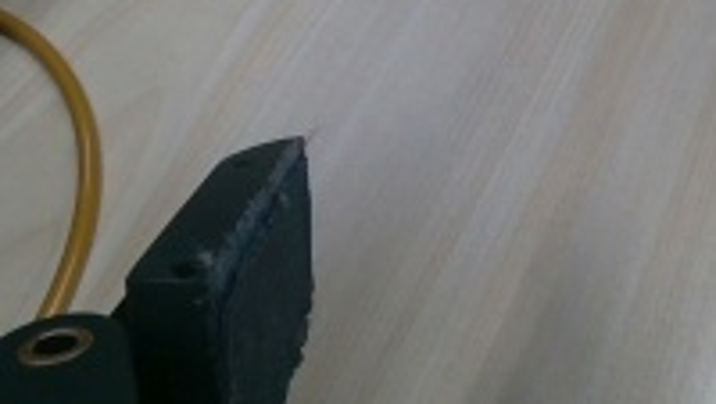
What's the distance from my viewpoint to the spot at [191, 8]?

Roughly 222 millimetres.

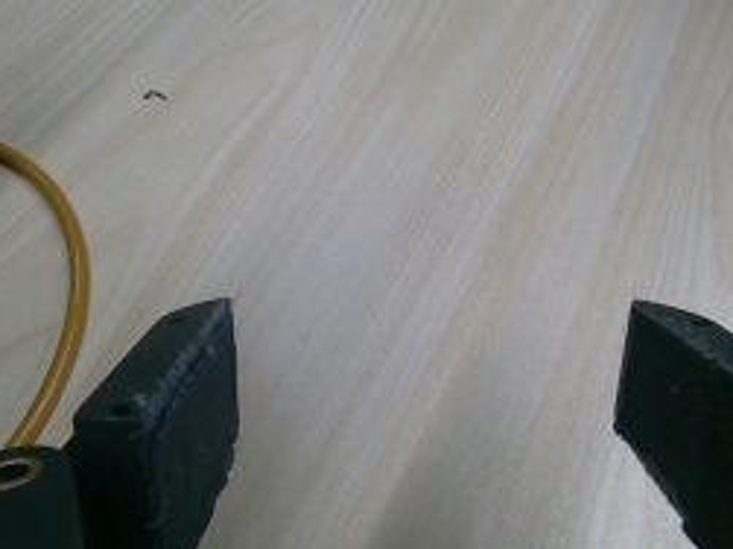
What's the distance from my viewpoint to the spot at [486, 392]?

Roughly 165 millimetres.

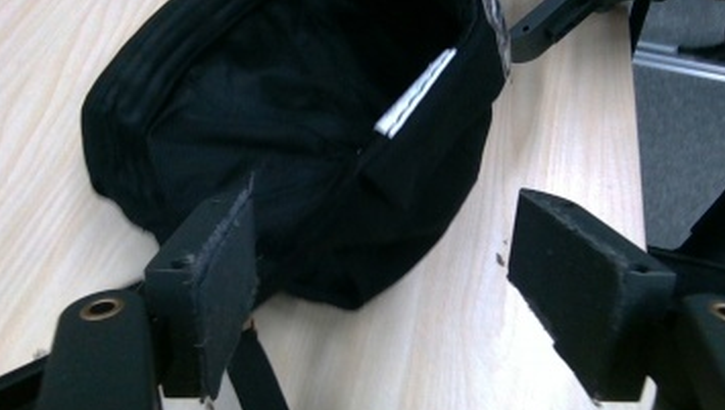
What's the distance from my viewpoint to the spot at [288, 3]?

Roughly 237 millimetres.

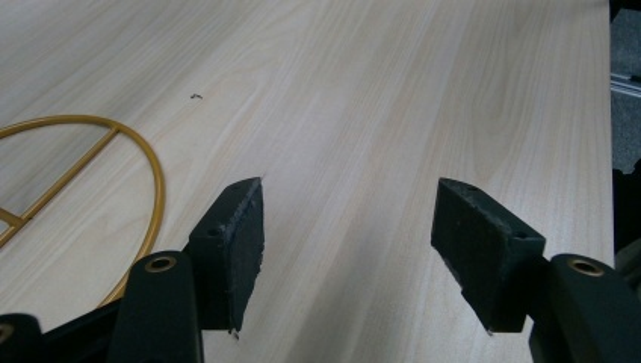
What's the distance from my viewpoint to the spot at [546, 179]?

Roughly 192 millimetres.

